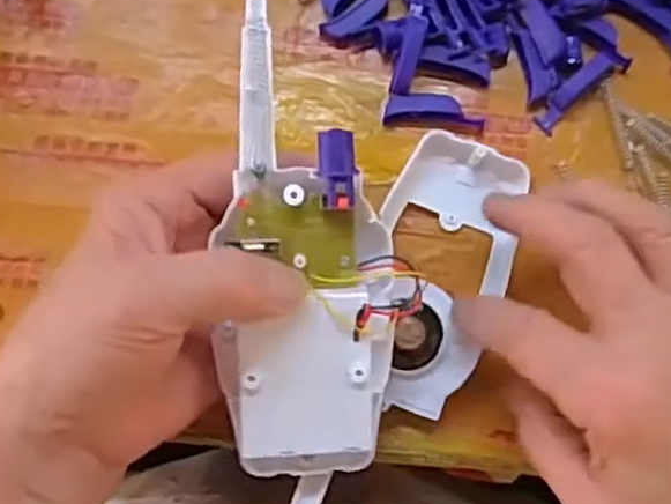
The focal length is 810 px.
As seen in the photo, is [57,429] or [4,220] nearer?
[57,429]

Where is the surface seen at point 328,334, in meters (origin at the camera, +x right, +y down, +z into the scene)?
(-0.002, 0.029, 0.284)

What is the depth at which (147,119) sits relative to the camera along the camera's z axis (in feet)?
1.169

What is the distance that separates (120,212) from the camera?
0.928 feet

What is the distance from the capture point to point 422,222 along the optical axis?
342mm

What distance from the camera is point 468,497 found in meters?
0.366

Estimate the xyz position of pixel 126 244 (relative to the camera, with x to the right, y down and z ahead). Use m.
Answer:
(-0.069, -0.003, 0.275)

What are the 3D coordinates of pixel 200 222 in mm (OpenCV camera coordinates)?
(-48, -11, 293)

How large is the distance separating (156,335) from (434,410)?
0.114m

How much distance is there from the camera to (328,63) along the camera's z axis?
0.355 metres

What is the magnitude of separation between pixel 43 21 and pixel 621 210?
262 millimetres

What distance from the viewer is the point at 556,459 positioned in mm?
290

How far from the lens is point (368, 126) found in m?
0.350

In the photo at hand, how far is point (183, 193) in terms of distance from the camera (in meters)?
0.293

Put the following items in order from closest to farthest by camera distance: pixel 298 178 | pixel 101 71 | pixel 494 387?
pixel 298 178 → pixel 494 387 → pixel 101 71

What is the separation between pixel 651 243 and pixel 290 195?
12.4 centimetres

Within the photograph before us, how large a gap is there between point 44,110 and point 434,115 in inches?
6.63

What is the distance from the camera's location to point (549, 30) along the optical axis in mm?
342

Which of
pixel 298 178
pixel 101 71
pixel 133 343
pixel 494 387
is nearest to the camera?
pixel 133 343

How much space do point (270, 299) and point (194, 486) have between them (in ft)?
0.429

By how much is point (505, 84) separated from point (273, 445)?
182 millimetres

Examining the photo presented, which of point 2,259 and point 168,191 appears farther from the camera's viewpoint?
point 2,259

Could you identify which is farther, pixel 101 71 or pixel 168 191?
pixel 101 71
